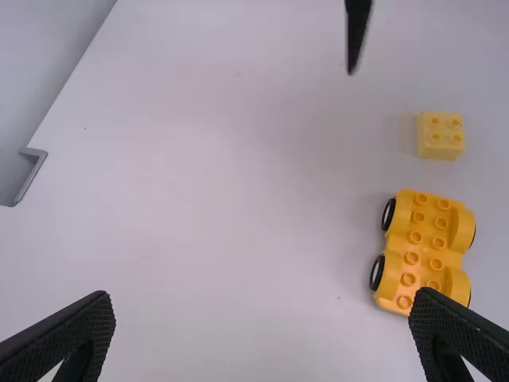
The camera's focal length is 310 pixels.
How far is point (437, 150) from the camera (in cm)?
26.8
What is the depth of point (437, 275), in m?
0.22
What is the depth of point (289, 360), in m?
0.23
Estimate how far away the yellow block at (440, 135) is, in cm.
27.8
